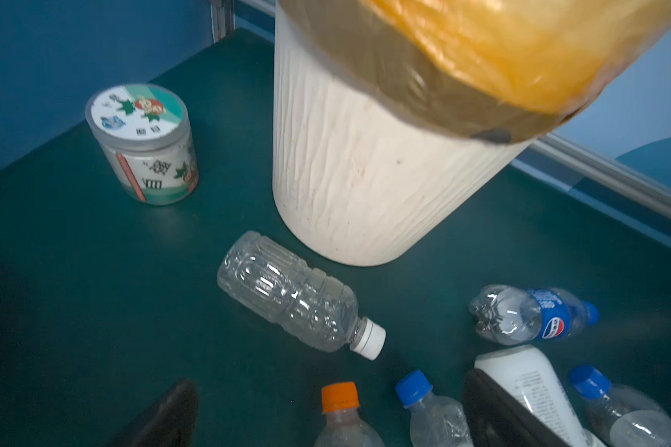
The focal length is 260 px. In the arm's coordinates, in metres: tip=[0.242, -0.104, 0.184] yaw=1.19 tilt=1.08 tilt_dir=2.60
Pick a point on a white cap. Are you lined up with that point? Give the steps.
White cap: at (368, 347)
Spot straight below the gripper: (269, 402)
Gap right in the image ≈ 0.079 m
Gap up in the image ≈ 0.038 m
Image right, in the arm's axes = (cos(yaw), sin(yaw)) = (cos(1.19), sin(1.19)) = (0.372, 0.928)
Image up, in the arm's axes = (-sin(yaw), cos(yaw)) = (-0.928, 0.372)
Move = gap right * image right + gap up * image up = 0.079 * (0.372, 0.928) + 0.038 * (-0.928, 0.372) = (-0.006, 0.087) m
New position = tip + move = (0.242, -0.104) + (-0.006, 0.087) = (0.236, -0.017) m
Distance to move = sqrt((-0.006)^2 + 0.087^2) = 0.087 m
Lined up (within 0.02 m)? 0.087 >= 0.02, so no
